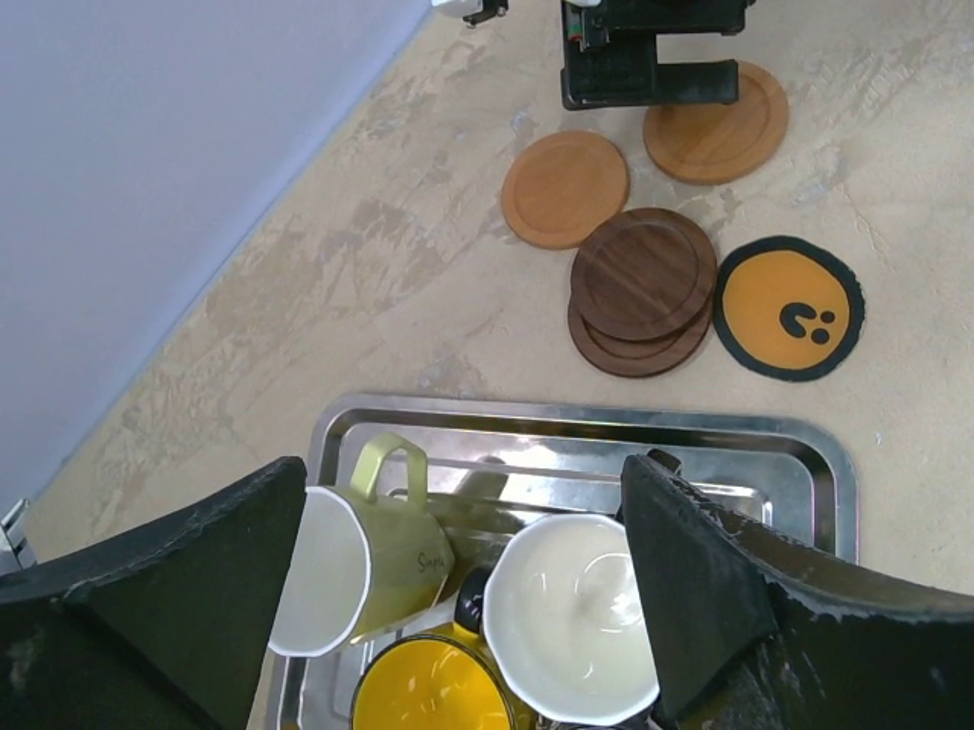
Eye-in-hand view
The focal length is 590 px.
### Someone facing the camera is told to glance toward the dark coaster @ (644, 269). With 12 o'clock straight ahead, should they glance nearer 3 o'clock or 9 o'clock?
9 o'clock

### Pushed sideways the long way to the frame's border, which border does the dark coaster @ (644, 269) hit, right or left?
left

